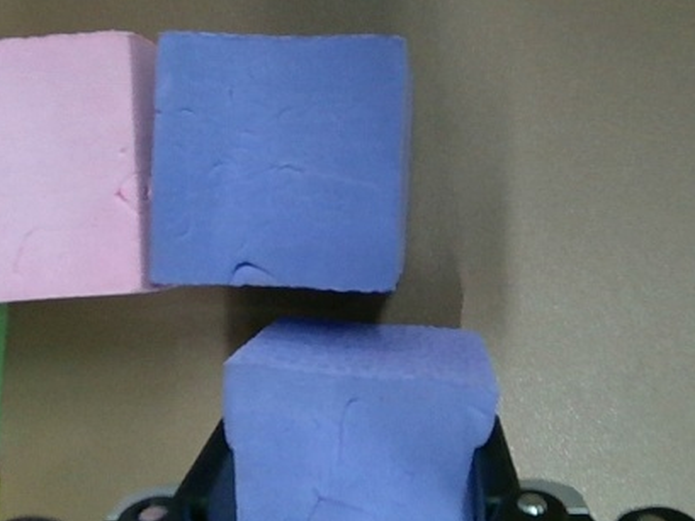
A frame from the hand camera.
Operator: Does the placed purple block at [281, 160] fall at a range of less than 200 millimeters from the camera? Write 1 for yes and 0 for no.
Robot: 1
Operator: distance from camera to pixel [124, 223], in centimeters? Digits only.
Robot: 16.0
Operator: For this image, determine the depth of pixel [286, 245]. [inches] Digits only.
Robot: 6.1
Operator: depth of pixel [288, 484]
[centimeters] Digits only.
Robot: 14.0
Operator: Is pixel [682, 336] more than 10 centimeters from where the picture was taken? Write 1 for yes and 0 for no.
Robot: 1
